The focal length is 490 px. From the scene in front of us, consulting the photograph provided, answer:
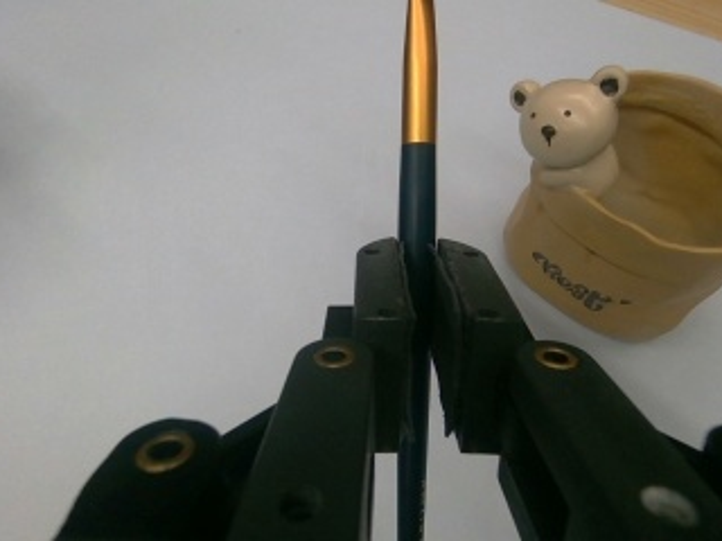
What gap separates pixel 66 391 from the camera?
9.37 inches

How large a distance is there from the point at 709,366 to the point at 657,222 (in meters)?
0.063

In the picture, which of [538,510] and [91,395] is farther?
[91,395]

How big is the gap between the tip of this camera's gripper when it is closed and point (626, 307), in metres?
0.102

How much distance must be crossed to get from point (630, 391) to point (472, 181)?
4.87 inches

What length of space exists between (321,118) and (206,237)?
98 millimetres

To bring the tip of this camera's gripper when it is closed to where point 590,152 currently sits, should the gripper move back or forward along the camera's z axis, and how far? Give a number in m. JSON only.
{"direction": "forward", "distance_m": 0.029}

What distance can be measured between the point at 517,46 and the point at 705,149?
0.154 m

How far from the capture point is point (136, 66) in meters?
0.346

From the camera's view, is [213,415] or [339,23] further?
[339,23]

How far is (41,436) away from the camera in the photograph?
230 millimetres

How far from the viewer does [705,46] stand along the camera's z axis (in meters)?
0.270

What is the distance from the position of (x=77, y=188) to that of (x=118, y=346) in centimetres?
11.5

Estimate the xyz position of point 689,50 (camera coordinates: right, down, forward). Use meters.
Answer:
(0.187, -0.126, 0.271)

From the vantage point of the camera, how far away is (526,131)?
147 mm

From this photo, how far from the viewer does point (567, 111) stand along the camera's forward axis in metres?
0.137

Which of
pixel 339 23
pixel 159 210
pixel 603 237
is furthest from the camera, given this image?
pixel 339 23

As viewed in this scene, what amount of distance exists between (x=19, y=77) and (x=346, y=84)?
24.6cm

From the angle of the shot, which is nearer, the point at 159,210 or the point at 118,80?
the point at 159,210

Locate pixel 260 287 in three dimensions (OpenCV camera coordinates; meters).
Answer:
(-0.050, 0.008, 0.247)

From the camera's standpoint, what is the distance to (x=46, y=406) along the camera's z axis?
0.236 meters

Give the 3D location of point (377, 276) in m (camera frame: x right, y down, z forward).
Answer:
(0.003, 0.001, 0.082)

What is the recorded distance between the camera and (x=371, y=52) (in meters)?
0.313

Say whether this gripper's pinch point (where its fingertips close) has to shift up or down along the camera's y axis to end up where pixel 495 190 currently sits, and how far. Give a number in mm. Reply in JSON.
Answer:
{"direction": "up", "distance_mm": 48}

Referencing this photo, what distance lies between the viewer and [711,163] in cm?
17.7

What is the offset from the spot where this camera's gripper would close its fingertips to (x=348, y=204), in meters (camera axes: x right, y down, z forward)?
(-0.019, -0.042, 0.150)

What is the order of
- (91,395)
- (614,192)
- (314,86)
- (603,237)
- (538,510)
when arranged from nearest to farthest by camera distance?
(538,510) → (603,237) → (614,192) → (91,395) → (314,86)
